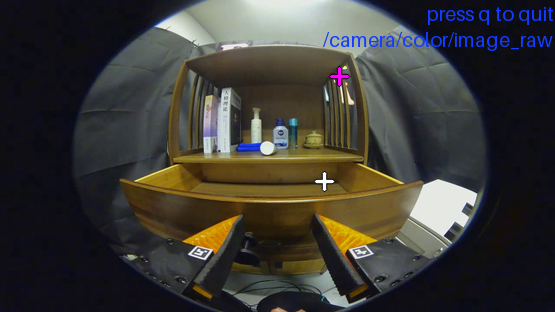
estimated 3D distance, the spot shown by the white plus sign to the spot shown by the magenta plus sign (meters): 0.452
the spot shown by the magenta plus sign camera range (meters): 0.399
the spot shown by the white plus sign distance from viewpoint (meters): 0.468
